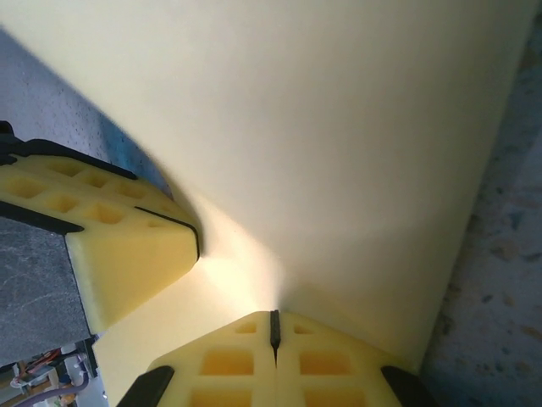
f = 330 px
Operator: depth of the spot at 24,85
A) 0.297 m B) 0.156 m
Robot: A
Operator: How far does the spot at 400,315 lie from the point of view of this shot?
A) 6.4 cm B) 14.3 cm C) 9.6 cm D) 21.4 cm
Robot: A
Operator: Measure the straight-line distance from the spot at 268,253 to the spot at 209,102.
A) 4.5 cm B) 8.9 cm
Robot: A
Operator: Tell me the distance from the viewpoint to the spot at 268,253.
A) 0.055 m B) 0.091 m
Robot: B
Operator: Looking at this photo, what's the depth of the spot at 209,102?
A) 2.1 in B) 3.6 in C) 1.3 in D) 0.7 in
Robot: B
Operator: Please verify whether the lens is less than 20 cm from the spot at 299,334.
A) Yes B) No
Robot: A
